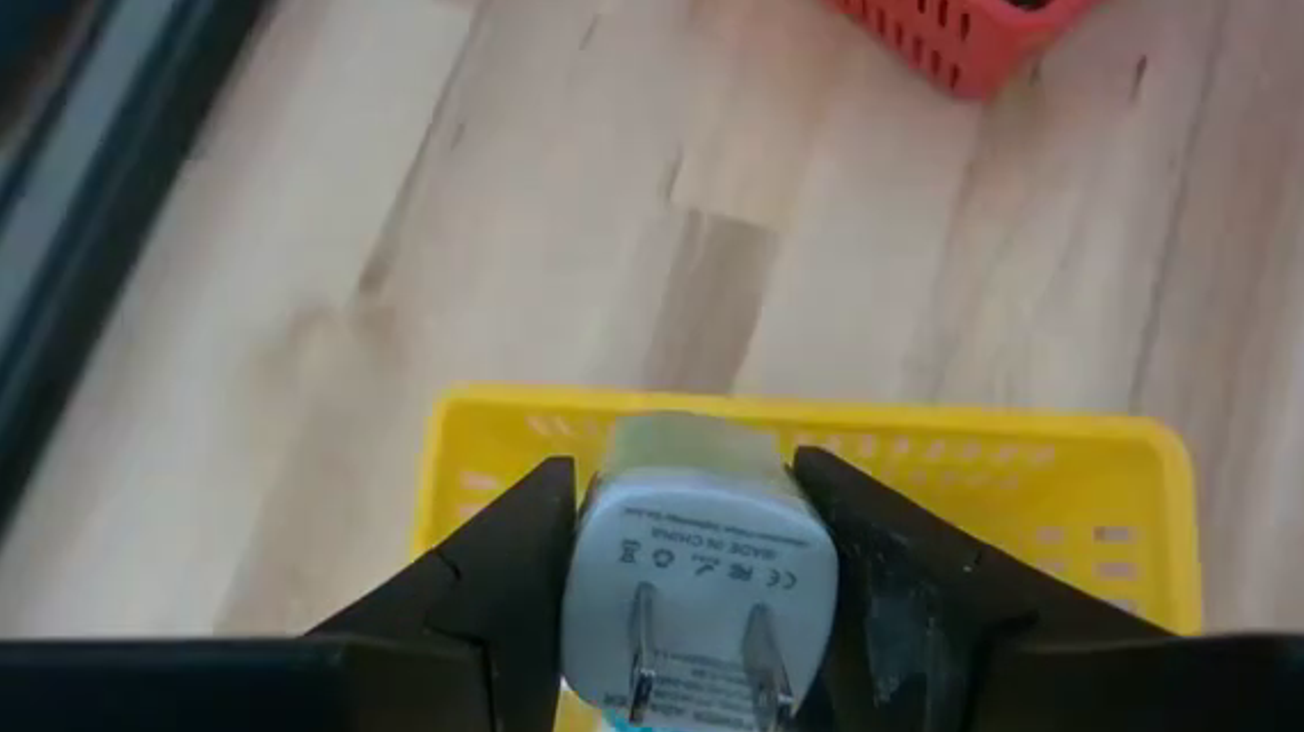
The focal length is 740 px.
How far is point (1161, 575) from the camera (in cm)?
13.3
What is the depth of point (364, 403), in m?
0.24
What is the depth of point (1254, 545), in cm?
17.6
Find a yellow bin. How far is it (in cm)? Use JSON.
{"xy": [994, 449], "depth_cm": 15.4}
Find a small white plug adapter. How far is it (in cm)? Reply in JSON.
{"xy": [685, 593], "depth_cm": 8.1}
